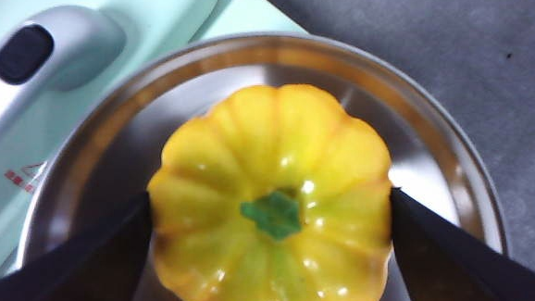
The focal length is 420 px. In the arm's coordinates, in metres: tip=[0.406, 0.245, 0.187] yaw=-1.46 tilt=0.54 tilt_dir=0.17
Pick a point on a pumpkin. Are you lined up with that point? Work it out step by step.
Pumpkin: pixel (276, 203)
Going straight down, the gripper lands at: (272, 204)
Offset right in the image ≈ 0.001 m
Offset up in the image ≈ 0.002 m
Image right, in the arm's axes = (cos(yaw), sin(yaw)) = (cos(-1.46), sin(-1.46)) = (0.111, -0.994)
Image up, in the arm's axes = (-sin(yaw), cos(yaw)) = (0.994, 0.111)
Move = offset right · image right + offset up · image up = 0.001 · (0.111, -0.994) + 0.002 · (0.994, 0.111) = (0.002, -0.001) m
New position = tip + move = (0.406, 0.245) + (0.002, -0.001) = (0.408, 0.244) m
Length of the move = √(0.002² + (-0.001)²) = 0.002 m
Lined up (within 0.02 m)? 0.002 < 0.02, so yes
